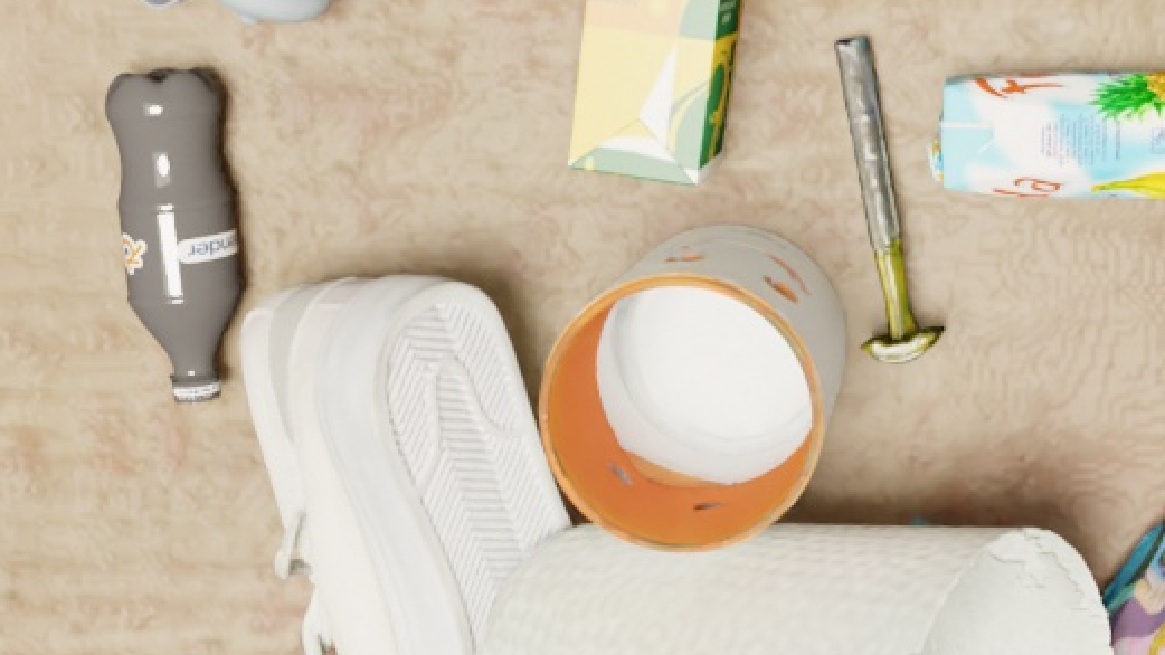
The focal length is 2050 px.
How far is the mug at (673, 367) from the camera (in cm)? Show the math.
Opposite edges: (693, 229), (691, 549)
True size across the line of sight: about 9.9 cm
Apparent size = sqrt((693 - 691)^2 + (549 - 229)^2) = 320 px
Distance = focal length * true size / apparent size = 2050 * 9.9 / 320 = 63.4 cm
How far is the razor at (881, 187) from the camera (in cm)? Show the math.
Opposite edges: (865, 35), (895, 363)
True size across the line of sight: about 10.7 cm
Apparent size = sqrt((895 - 865)^2 + (363 - 35)^2) = 329 px
Distance = focal length * true size / apparent size = 2050 * 10.7 / 329 = 66.7 cm
